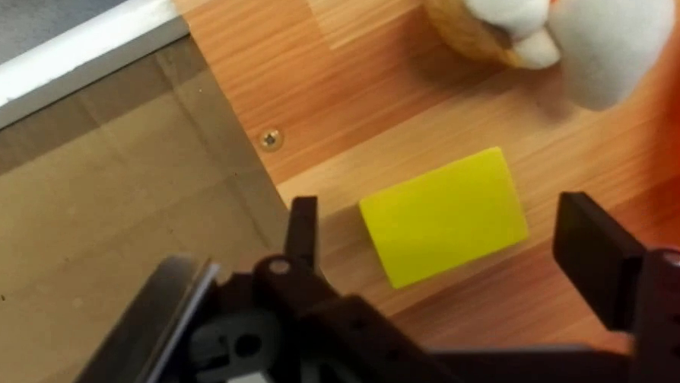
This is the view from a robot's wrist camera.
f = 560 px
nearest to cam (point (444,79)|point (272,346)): point (272,346)
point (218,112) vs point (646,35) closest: point (646,35)
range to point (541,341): 19 centimetres
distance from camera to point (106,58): 20 centimetres
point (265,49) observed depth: 17 centimetres
